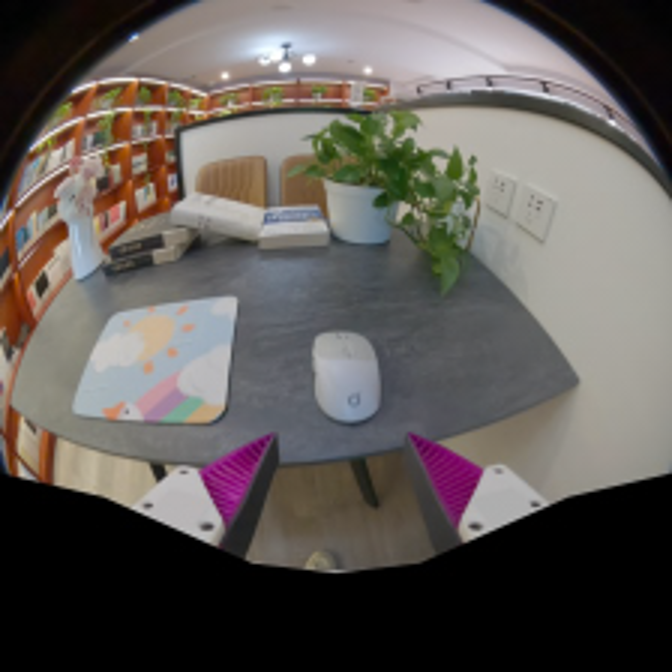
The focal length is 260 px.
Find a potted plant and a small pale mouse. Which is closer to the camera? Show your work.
Potted plant: at (370, 166), depth ≈ 37.3 cm
Small pale mouse: at (346, 370), depth ≈ 23.4 cm
Depths: 23.4 < 37.3
Closer: small pale mouse
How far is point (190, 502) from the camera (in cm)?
6.9
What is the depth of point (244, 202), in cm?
120.9
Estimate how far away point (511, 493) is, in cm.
6.8
